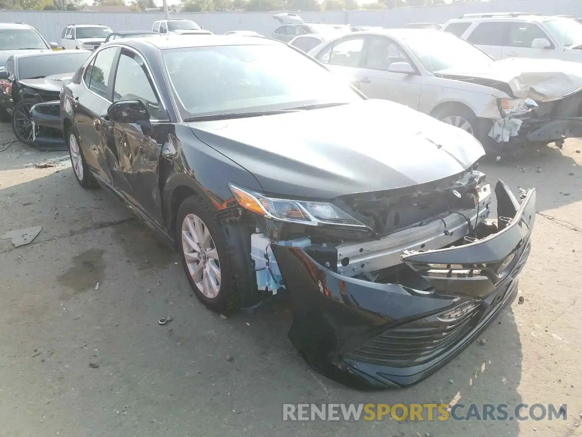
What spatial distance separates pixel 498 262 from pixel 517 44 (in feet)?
29.1

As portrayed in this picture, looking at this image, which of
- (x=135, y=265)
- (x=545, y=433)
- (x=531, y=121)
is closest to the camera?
(x=545, y=433)

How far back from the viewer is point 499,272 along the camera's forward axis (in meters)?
2.28

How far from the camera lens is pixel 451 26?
9.82 m

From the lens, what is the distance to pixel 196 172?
2820 millimetres

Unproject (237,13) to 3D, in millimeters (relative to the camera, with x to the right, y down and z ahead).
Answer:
(-3640, -13880, 31406)

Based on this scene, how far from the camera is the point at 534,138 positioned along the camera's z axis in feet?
19.0

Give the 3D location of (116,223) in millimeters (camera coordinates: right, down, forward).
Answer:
(-1795, 51, 4773)

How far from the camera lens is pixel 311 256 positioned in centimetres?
224

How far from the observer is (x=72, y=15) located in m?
28.0

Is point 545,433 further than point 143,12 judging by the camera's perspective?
No

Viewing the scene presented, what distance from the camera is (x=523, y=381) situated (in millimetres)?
2535

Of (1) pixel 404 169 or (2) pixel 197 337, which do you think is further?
(2) pixel 197 337

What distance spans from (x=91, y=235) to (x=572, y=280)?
4.22 metres

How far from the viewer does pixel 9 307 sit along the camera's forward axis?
339cm

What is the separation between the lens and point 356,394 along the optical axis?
8.20ft

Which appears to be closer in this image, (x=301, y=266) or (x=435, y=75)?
(x=301, y=266)

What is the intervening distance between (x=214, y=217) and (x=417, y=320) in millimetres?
1292

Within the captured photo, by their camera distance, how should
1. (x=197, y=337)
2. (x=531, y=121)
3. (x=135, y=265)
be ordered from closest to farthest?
1. (x=197, y=337)
2. (x=135, y=265)
3. (x=531, y=121)

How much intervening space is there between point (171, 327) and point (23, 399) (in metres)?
0.91

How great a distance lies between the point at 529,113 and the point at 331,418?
5.00m

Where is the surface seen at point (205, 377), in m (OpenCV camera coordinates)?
(-0.49, 0.91, 2.65)

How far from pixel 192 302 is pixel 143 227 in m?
1.59
